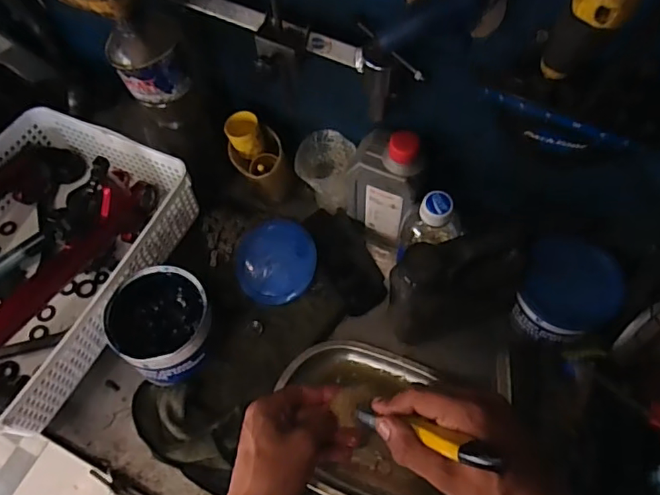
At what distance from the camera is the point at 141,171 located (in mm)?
667

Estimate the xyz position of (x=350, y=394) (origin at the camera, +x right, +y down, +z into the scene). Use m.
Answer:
(0.018, 0.129, 0.464)

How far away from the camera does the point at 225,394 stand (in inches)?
22.92

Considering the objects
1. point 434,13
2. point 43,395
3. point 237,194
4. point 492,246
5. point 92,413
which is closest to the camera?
point 434,13

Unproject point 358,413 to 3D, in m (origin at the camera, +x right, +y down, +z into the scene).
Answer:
(0.024, 0.140, 0.446)

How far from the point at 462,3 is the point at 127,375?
506 mm

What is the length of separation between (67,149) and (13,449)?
108.7 centimetres

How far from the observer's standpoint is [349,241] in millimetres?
632

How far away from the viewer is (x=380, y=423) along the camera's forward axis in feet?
1.360

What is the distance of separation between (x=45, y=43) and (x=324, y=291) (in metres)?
0.514

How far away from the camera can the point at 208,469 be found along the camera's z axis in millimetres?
551

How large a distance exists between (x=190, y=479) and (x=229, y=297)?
0.201 meters

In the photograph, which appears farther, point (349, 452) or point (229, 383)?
point (229, 383)

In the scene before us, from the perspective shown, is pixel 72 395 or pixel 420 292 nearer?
pixel 420 292

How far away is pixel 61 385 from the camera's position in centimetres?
54.6

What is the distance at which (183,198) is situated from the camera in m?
0.615

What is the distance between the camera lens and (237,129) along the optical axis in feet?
2.043

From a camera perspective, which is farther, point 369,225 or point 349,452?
point 369,225

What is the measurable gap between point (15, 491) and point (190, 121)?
1265 mm

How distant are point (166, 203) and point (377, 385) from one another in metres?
0.303

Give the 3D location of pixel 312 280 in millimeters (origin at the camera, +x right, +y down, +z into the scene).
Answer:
(-20, 38, 626)

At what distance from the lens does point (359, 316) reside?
0.627 metres

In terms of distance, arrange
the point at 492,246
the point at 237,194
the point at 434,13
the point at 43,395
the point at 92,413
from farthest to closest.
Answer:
the point at 237,194 > the point at 92,413 > the point at 43,395 > the point at 492,246 > the point at 434,13
